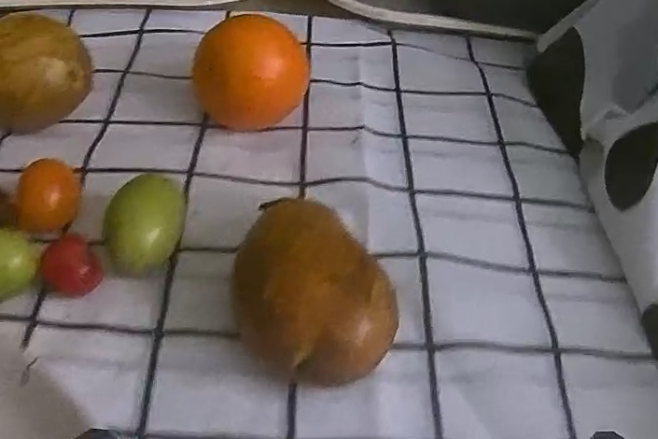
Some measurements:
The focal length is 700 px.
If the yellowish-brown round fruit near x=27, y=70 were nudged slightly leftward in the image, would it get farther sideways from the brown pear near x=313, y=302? yes
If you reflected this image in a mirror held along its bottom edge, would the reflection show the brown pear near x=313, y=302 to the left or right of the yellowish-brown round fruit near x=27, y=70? right
